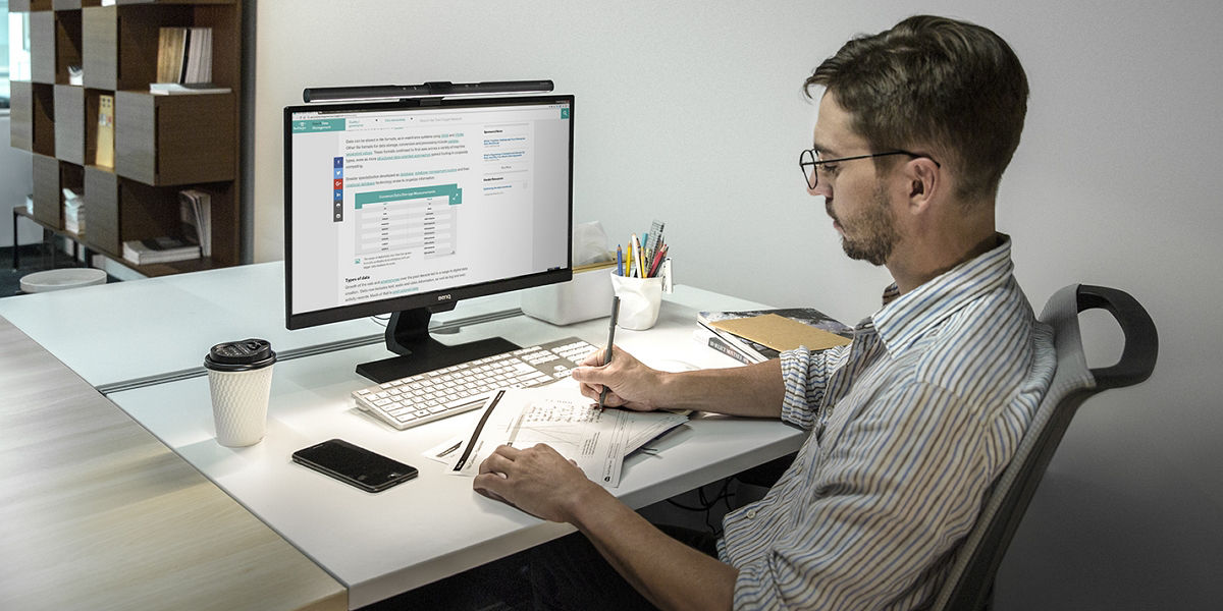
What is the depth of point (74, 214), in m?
4.805
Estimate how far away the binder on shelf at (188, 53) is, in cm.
412.5
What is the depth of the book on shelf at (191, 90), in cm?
404.3
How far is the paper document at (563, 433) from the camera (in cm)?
146.5
